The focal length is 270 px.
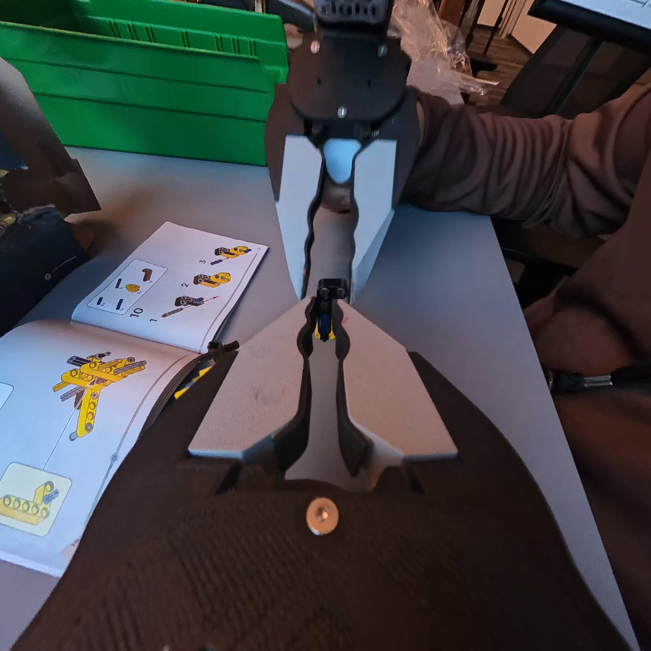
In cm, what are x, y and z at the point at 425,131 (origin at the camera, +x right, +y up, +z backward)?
(9.2, 17.8, -25.1)

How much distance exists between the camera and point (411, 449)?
0.065 m

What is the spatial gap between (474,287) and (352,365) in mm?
215

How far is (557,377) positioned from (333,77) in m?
0.264

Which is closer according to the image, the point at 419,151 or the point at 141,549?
the point at 141,549

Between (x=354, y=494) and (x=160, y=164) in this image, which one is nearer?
(x=354, y=494)

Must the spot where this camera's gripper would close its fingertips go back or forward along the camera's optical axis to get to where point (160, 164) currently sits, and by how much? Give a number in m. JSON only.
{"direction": "forward", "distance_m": 0.167}

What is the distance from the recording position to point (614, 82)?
2.201 ft

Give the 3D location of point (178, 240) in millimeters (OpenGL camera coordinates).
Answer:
(-133, 77, -248)

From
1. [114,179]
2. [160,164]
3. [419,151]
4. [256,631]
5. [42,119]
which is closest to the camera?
[256,631]

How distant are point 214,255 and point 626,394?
321 millimetres

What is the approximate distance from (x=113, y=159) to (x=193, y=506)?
410mm

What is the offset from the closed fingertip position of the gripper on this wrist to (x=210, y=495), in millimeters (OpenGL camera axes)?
(-23, -50, 96)

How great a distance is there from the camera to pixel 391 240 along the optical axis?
0.923 feet

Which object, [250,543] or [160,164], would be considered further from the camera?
[160,164]

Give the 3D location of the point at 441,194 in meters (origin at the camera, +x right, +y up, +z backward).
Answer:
(0.126, 0.143, -0.298)

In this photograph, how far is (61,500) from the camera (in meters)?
0.125

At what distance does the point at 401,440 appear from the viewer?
0.067 meters

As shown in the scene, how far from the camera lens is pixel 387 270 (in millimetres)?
256

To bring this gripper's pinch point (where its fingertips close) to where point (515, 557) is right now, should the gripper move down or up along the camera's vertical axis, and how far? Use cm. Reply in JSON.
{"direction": "down", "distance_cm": 5.3}

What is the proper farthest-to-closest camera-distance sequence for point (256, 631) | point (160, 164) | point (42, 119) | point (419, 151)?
point (160, 164), point (419, 151), point (42, 119), point (256, 631)

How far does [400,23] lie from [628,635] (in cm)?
80.5

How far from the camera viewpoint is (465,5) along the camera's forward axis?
8.543 feet

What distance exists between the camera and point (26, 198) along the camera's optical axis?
7.00 inches

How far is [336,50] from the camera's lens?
6.44 inches

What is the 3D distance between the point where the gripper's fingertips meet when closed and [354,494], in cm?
11.0

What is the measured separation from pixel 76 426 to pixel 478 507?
17.4 cm
